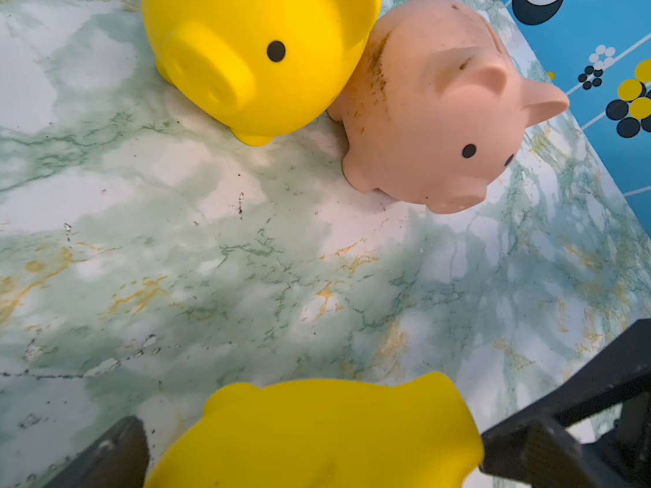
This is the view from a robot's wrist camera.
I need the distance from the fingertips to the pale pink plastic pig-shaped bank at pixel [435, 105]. ~14.8 cm
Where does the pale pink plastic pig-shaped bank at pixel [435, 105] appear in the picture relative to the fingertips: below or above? above
